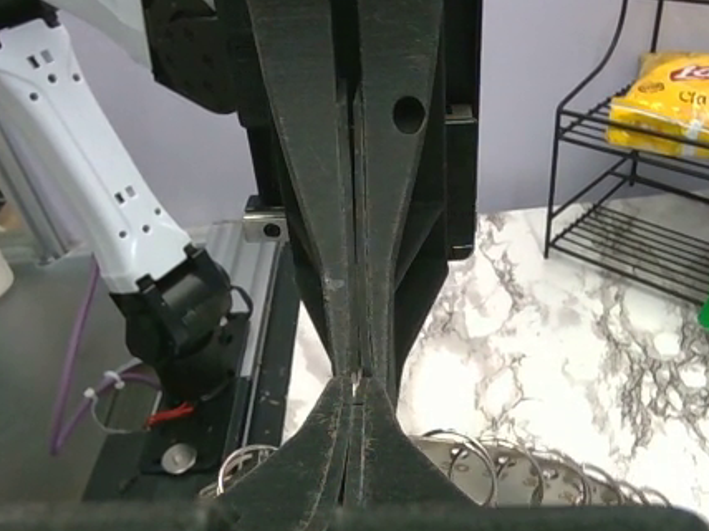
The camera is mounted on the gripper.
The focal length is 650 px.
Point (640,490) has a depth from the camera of 18 inches.
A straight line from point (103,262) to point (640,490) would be 17 inches long.
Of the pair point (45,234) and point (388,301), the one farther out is point (45,234).
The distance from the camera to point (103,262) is 20 inches.
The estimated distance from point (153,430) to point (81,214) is 8 inches.
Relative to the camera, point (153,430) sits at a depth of 23 inches.
